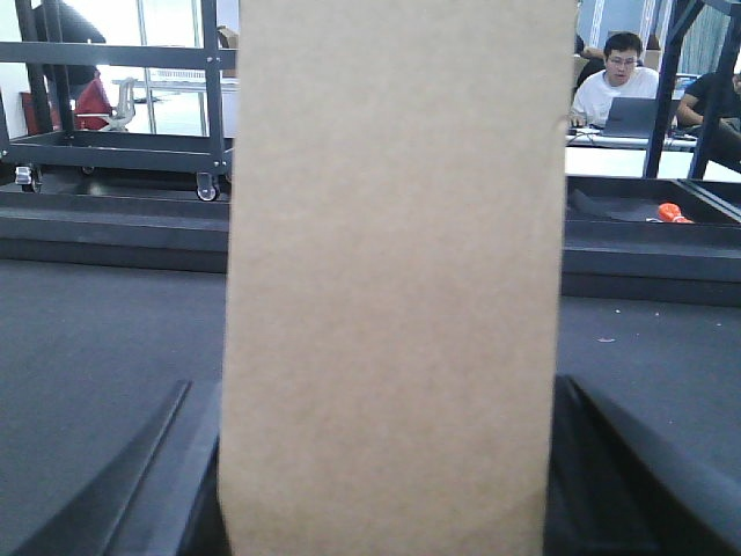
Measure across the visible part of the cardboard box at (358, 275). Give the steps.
True size ≈ 4.9 cm
Endpoints: (228, 269), (559, 285)
Size in the image = √((559 − 228)² + (285 − 269)²) = 331 px
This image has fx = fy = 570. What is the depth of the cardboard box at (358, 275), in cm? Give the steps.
Depth = focal length × true size ÷ size in the image = 570 × 4.9 ÷ 331 = 8.4 cm
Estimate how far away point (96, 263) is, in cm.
103.8
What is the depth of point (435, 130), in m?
0.082
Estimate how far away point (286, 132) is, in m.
0.083
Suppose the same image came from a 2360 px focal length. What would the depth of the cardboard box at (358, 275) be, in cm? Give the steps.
Depth = focal length × true size ÷ size in the image = 2360 × 4.9 ÷ 331 = 34.9 cm
